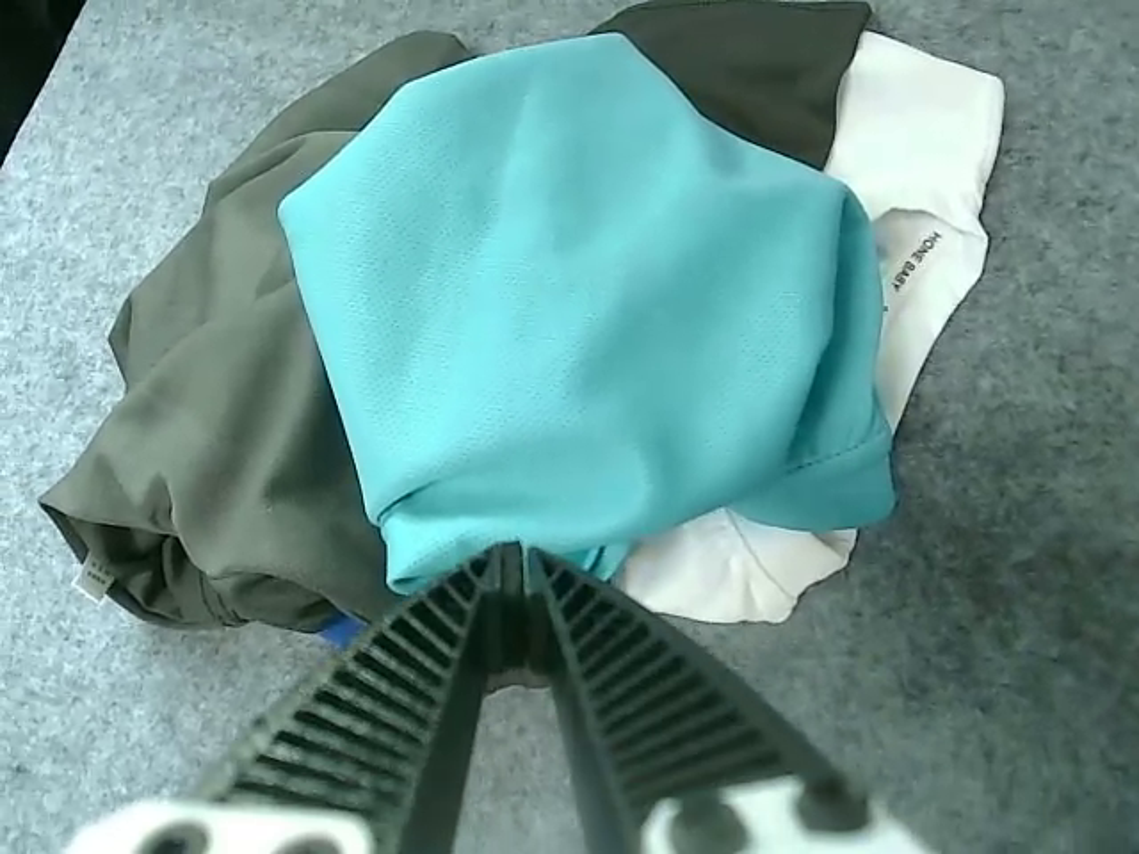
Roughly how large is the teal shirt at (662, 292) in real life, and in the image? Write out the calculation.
Physical size ~ 15.6 cm
Endpoints: (324, 362), (873, 249)
Apparent size = sqrt((873 - 324)**2 + (362 - 249)**2) = 561 px
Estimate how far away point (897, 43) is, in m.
0.291
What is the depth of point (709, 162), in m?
0.216
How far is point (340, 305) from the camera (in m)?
0.209
